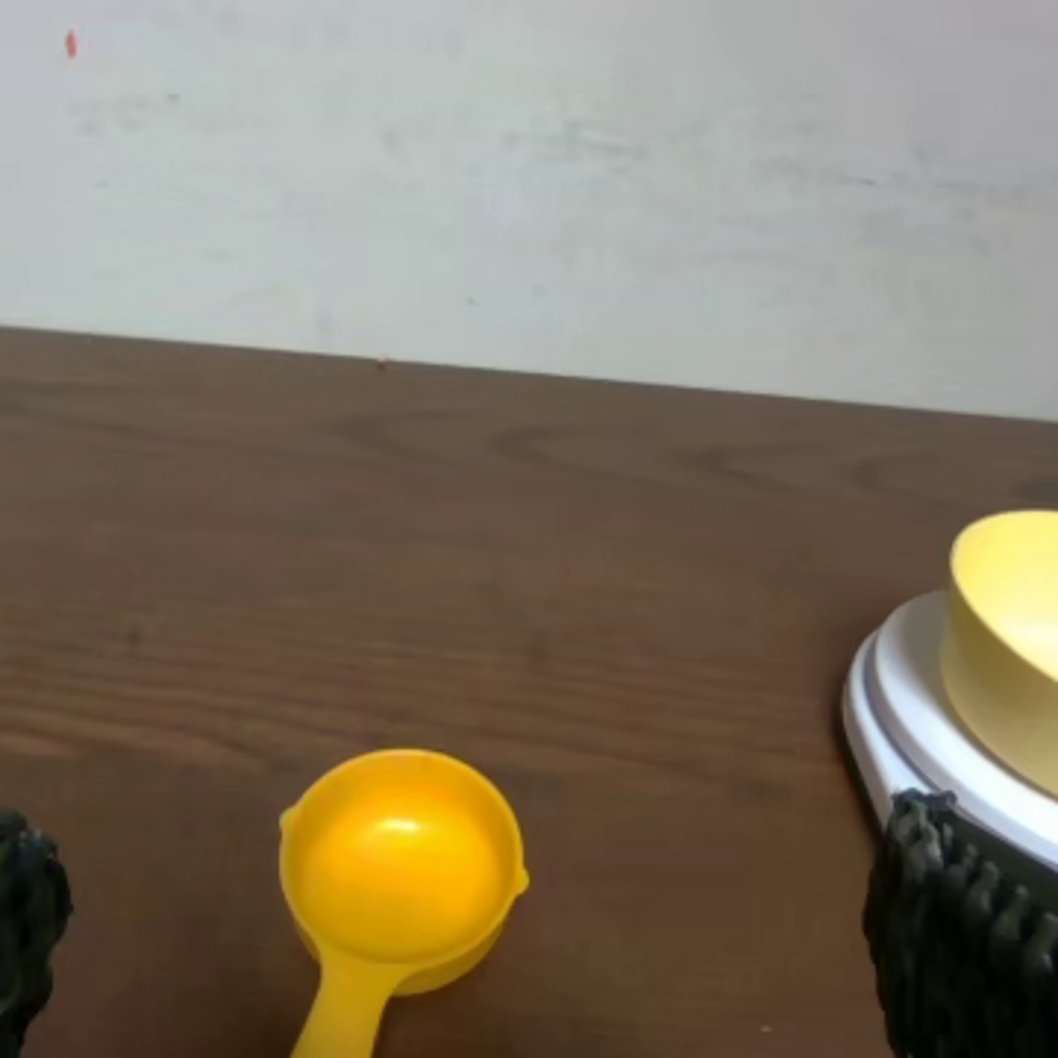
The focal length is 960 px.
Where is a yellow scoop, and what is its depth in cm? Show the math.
Pixel: (398, 853)
Opposite edges: (394, 750), (413, 993)
Size in the image = √((413 − 394)² + (993 − 750)²) = 244 px
Physical size ≈ 6.7 cm
Depth = focal length × physical size ÷ size in the image = 960 × 6.7 ÷ 244 = 26.4 cm
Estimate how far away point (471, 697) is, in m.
0.36
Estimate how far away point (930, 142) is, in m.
0.55
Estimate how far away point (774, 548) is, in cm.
46.7
